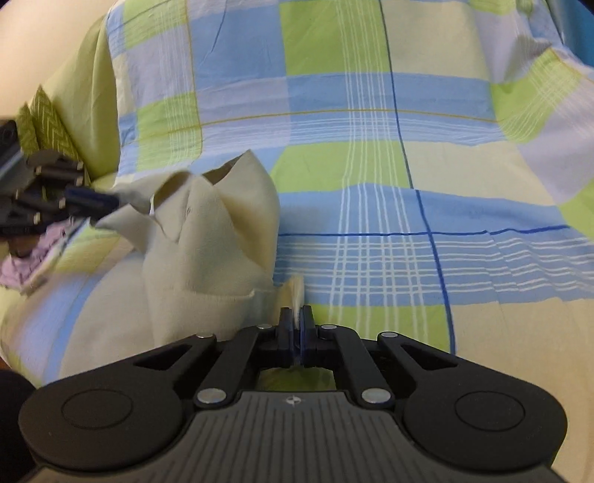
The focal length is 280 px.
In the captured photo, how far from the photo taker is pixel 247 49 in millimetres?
385

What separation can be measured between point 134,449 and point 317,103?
48.3cm

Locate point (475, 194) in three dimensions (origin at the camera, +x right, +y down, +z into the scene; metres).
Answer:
(0.183, -0.060, 0.234)

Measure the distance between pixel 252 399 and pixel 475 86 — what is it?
50.2 centimetres

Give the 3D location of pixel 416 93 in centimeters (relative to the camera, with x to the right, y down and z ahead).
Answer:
(19.7, -26.0, 36.5)

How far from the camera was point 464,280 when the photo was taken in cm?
16.5

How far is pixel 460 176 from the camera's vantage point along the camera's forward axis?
0.870ft

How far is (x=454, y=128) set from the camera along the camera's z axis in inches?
13.71

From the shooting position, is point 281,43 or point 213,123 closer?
point 281,43

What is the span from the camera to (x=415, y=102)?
37.1cm

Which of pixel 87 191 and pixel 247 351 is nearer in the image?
pixel 247 351

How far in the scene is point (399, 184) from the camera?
0.905ft

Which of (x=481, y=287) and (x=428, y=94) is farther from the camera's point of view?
(x=428, y=94)

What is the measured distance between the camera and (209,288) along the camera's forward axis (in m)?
0.119

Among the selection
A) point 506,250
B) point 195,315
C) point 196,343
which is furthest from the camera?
point 506,250

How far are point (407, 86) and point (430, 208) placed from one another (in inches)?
10.81

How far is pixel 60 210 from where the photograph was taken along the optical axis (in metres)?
0.175

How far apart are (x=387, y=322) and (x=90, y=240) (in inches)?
16.36

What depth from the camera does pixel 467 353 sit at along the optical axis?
12.8 cm

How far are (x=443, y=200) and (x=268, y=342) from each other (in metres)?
0.215

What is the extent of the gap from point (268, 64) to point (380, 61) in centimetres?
19.0

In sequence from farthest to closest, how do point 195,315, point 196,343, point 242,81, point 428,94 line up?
point 242,81 → point 428,94 → point 195,315 → point 196,343

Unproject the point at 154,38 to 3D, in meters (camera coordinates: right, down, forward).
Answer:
(-0.280, -0.428, 0.373)
